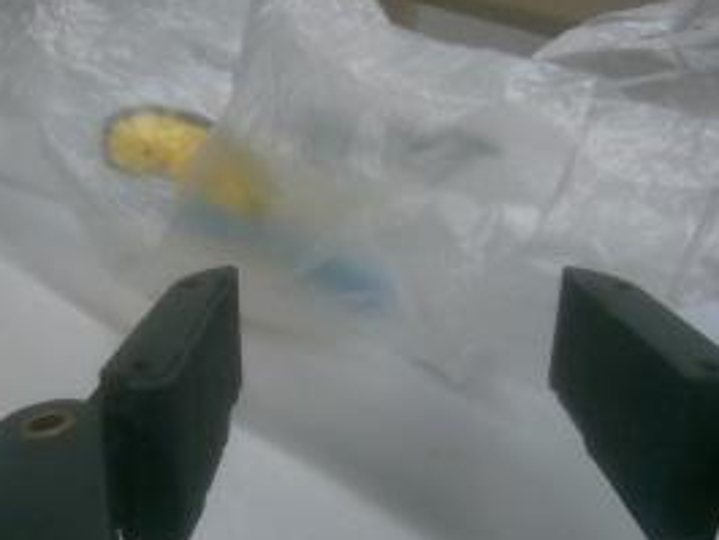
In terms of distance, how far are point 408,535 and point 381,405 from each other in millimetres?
52

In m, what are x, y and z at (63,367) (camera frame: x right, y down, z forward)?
(-0.120, 0.040, 0.237)

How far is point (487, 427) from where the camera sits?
23.1 cm

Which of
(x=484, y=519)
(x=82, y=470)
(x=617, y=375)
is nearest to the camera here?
(x=82, y=470)

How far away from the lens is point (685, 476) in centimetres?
7.0

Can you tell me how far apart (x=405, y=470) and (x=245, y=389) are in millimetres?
70

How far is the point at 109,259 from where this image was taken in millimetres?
274

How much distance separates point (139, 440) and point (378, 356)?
188mm

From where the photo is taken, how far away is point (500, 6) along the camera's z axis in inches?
61.60

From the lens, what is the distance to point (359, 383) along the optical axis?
24.1cm

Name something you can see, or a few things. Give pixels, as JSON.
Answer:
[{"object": "bag", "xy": [587, 118]}]

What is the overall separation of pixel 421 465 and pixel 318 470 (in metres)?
0.038

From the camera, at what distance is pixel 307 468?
21.2 centimetres

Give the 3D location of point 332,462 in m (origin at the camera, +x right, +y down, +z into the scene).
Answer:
(-0.010, 0.070, 0.214)

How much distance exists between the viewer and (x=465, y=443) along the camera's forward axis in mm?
225

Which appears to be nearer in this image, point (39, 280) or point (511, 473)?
point (511, 473)

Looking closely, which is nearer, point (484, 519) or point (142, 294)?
point (484, 519)

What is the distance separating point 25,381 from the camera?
230 mm
